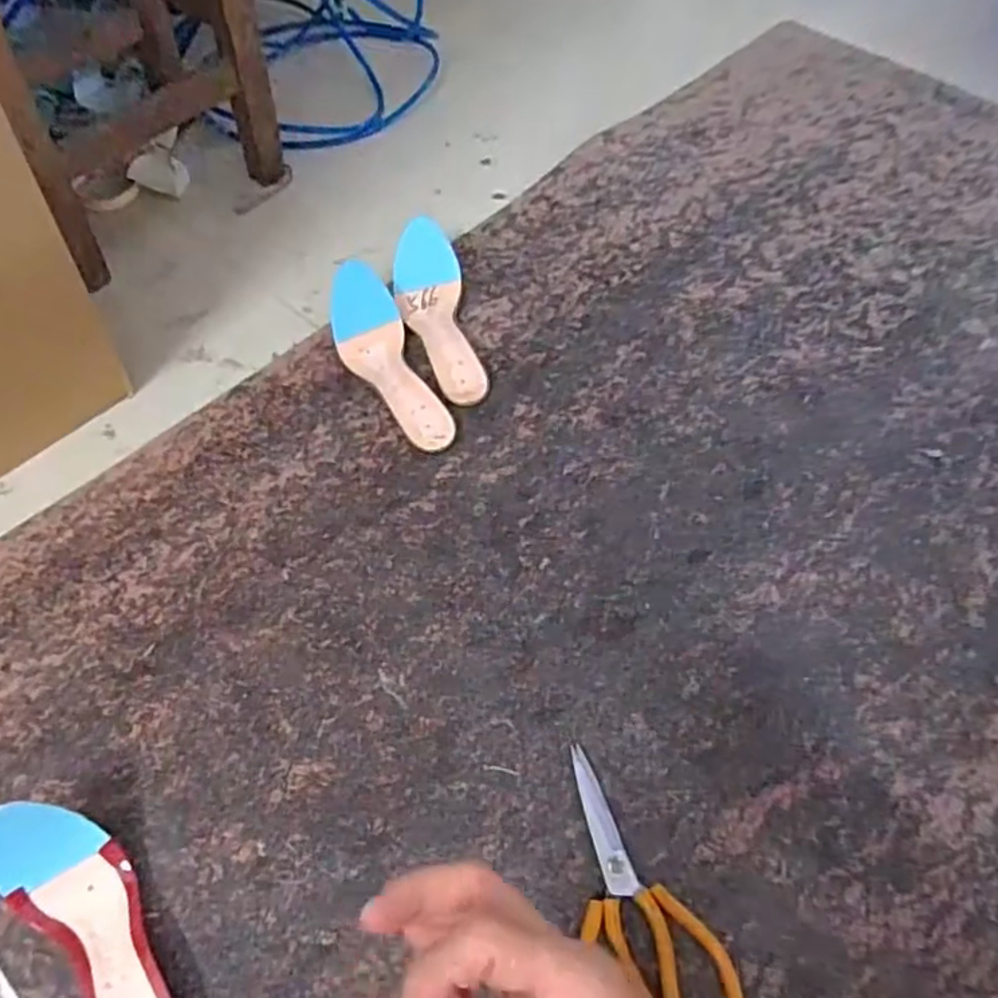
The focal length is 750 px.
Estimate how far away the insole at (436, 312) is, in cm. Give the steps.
Endpoints: (413, 218), (461, 407)
Real size ≈ 21.0 cm
Size in pixels = sqrt((461 - 413)^2 + (407 - 218)^2) = 195 px
Distance from the camera = focal length * real size / size in pixels = 750 * 21.0 / 195 = 80.8 cm
